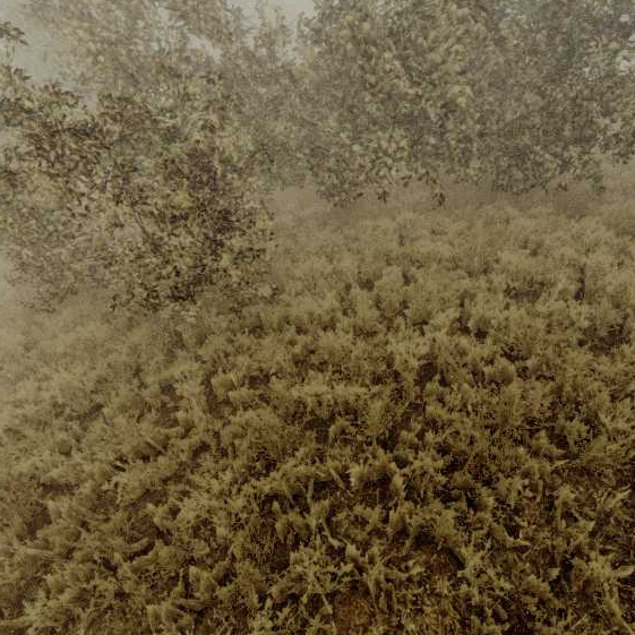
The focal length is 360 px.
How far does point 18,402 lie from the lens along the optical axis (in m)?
5.44

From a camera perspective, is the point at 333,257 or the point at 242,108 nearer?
the point at 242,108

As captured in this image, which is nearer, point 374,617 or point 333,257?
point 374,617

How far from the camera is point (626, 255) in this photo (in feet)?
20.9

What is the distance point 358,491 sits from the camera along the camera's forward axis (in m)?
3.97

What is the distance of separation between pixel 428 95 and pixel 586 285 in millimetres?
4171

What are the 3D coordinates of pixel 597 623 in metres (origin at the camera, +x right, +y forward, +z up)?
(2.22, 2.91, -2.41)

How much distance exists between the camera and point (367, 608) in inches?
124

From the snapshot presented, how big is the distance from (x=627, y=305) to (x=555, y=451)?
113 inches

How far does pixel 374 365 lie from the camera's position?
4.68 m

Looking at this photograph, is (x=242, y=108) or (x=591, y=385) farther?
(x=242, y=108)

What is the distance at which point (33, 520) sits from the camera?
168 inches

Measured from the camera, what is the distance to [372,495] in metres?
3.92

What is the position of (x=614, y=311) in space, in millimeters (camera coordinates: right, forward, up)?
(4301, 5077, 93)

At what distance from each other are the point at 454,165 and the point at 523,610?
740cm

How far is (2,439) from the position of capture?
17.2 feet

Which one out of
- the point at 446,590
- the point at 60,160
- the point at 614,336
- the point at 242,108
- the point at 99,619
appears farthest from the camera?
the point at 242,108

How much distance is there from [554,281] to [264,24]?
718 cm

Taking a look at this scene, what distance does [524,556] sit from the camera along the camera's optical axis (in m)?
3.30

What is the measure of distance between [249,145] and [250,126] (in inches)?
71.1

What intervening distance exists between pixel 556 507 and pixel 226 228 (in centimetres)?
540

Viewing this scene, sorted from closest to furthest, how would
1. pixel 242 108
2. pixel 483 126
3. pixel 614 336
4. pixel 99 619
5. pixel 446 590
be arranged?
pixel 446 590 → pixel 99 619 → pixel 614 336 → pixel 242 108 → pixel 483 126

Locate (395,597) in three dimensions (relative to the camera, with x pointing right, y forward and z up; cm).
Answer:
(68, 324, -241)
